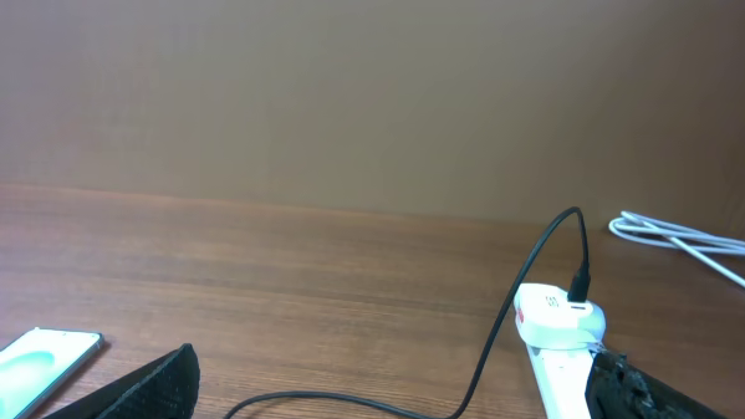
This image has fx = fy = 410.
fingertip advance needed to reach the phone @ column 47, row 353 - 17.9 centimetres
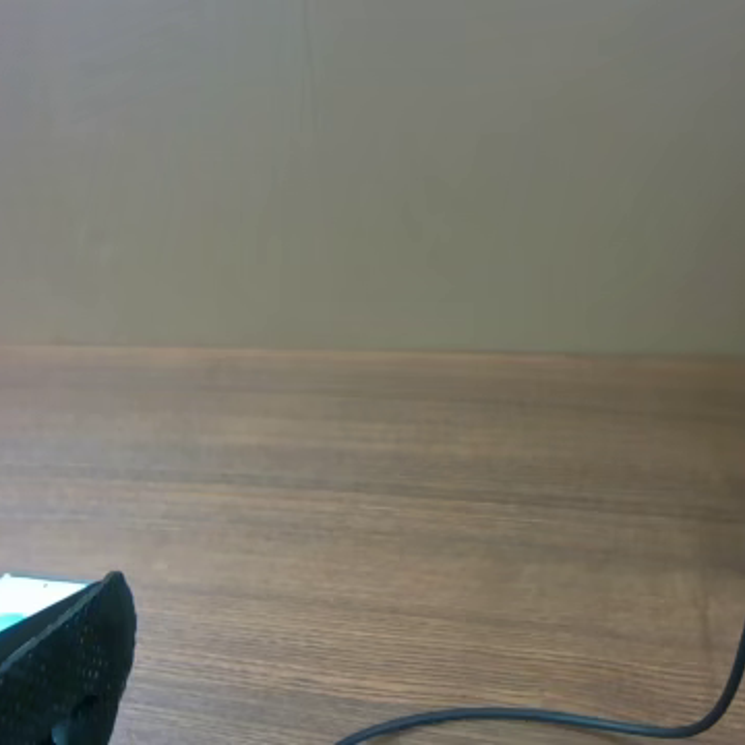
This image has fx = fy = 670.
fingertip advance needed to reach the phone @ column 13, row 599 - 20.1 centimetres
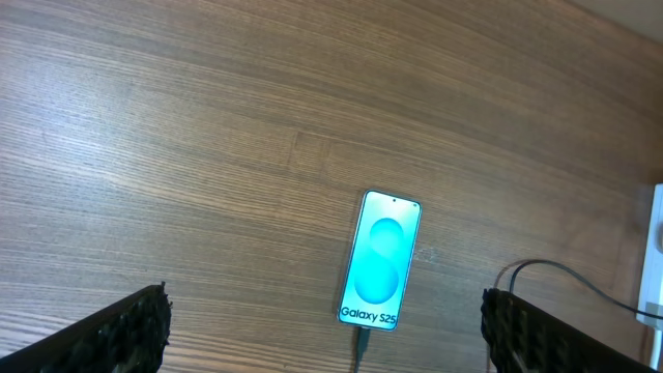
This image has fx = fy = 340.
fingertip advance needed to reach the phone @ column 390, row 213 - 25.4 centimetres
